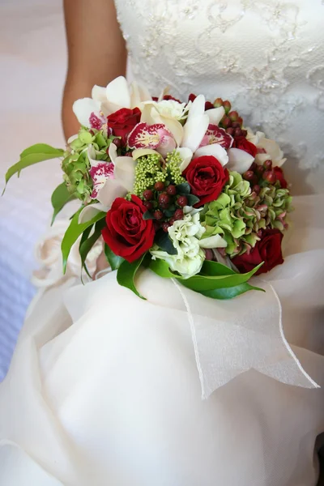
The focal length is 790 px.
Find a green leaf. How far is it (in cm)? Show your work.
Location: (205, 279)
Opposite edges: (150, 267), (248, 279)
Size in the image = √((248 − 150)² + (279 − 267)²) = 99 px
Real size ≈ 10.1 cm
Distance from the camera = focal length × real size / size in the image = 790 × 10.1 / 99 = 80.6 cm
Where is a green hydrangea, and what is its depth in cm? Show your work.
Location: (245, 213)
Opposite edges: (203, 235), (289, 195)
Size in the image = √((289 − 203)² + (235 − 195)²) = 95 px
Real size ≈ 9.8 cm
Distance from the camera = focal length × real size / size in the image = 790 × 9.8 / 95 = 81.5 cm
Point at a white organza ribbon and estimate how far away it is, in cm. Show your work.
Location: (240, 339)
Opposite edges: (172, 281), (318, 386)
Size in the image = √((318 − 172)² + (386 − 281)²) = 180 px
Real size ≈ 18.2 cm
Distance from the camera = focal length × real size / size in the image = 790 × 18.2 / 180 = 79.9 cm
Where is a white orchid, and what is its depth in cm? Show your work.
Location: (108, 181)
Opposite edges: (83, 222), (116, 147)
Size in the image = √((116 − 83)² + (222 − 147)²) = 82 px
Real size ≈ 8.5 cm
Distance from the camera = focal length × real size / size in the image = 790 × 8.5 / 82 = 81.9 cm
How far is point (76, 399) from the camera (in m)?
0.781
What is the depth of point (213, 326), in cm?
79.5
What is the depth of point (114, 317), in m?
0.805
